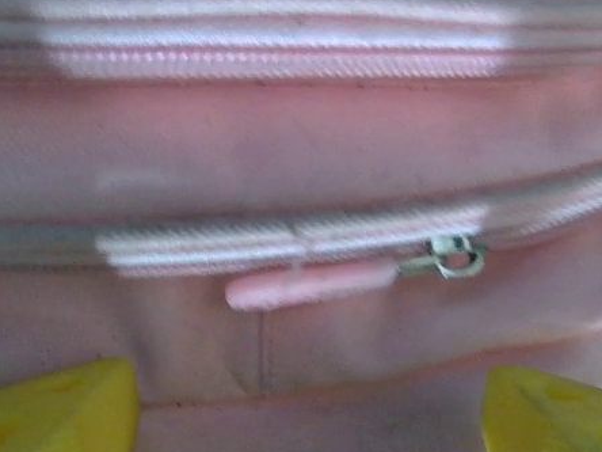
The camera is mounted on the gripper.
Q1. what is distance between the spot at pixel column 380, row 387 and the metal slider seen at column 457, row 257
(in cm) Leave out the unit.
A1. 2.9

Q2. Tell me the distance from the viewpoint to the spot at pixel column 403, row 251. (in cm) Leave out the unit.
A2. 9.9

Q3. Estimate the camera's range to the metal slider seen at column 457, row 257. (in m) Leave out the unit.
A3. 0.101

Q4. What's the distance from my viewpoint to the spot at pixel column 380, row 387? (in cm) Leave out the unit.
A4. 10.3

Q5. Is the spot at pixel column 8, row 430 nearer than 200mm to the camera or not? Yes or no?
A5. yes

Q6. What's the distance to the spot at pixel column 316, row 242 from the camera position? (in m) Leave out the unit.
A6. 0.093

